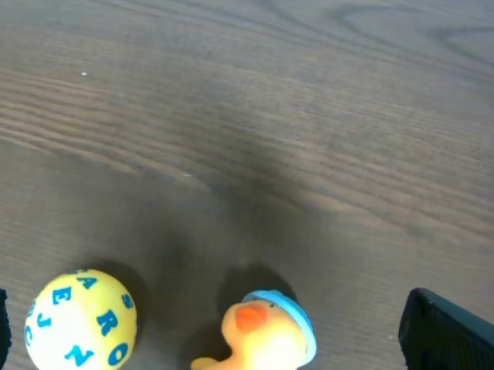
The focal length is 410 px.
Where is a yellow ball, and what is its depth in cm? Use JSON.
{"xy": [82, 314], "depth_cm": 22.9}
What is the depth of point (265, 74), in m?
0.41
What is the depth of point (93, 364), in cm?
22.4
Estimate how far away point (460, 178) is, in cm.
36.0
